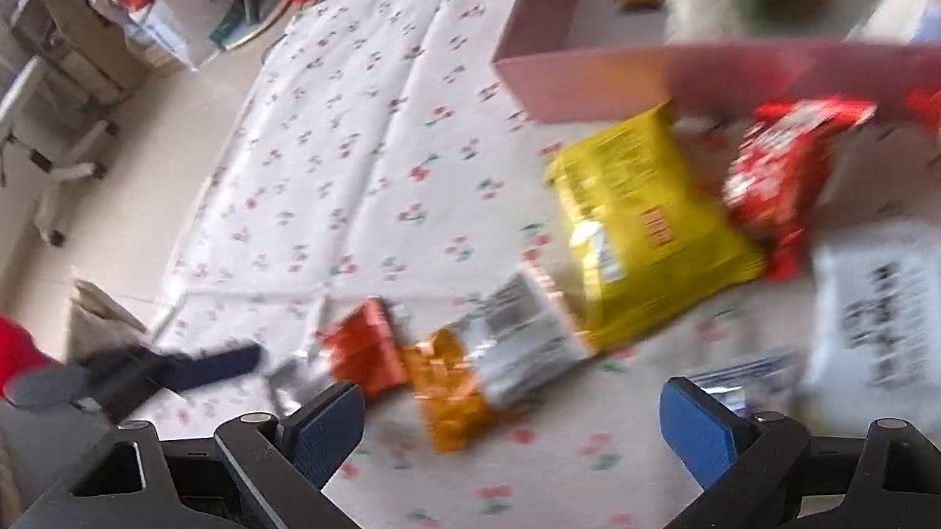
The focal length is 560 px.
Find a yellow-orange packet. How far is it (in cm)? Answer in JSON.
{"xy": [452, 396], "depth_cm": 21.0}
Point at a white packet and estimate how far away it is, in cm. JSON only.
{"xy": [881, 327], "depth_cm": 15.1}
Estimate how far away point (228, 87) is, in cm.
138.2
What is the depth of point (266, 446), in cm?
7.9
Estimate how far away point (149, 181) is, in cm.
137.4
